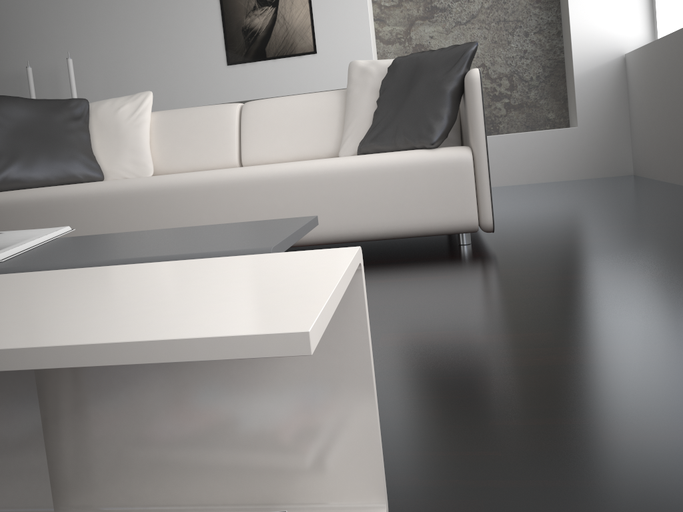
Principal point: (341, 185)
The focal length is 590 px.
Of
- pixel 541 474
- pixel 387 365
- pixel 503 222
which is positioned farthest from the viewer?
pixel 503 222

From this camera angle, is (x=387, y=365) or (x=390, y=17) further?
(x=390, y=17)

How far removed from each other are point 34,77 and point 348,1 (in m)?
2.80

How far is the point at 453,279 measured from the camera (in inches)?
68.7

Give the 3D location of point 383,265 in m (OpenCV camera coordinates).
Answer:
(0.15, 0.28, 2.03)

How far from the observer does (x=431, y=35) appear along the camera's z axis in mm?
4709

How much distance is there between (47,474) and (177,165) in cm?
230

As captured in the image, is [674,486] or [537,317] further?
[537,317]

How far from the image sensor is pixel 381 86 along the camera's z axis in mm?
2629

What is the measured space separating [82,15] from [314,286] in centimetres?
518

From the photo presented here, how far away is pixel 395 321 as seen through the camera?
1392mm

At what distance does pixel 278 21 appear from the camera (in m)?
4.64

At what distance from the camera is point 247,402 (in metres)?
0.67

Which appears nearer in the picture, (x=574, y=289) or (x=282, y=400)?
(x=282, y=400)

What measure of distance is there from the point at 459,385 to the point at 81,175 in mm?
2217

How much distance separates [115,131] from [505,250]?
1.93 meters

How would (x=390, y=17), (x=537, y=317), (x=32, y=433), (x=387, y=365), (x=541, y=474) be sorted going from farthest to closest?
(x=390, y=17) → (x=537, y=317) → (x=387, y=365) → (x=541, y=474) → (x=32, y=433)

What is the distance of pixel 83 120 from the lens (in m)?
2.84

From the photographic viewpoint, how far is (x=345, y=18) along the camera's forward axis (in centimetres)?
454

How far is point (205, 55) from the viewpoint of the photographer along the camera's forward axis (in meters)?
4.77

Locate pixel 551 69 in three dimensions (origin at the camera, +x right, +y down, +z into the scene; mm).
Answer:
(1631, -907, 4567)

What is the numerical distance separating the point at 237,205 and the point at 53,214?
77cm

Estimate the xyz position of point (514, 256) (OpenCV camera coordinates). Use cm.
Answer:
(58, 24, 197)
